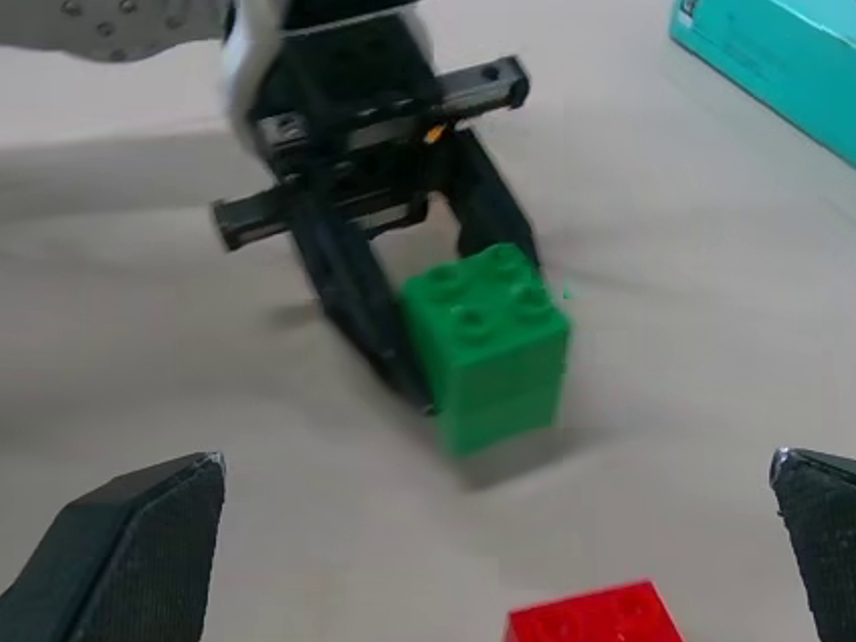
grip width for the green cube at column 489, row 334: 0.036 metres
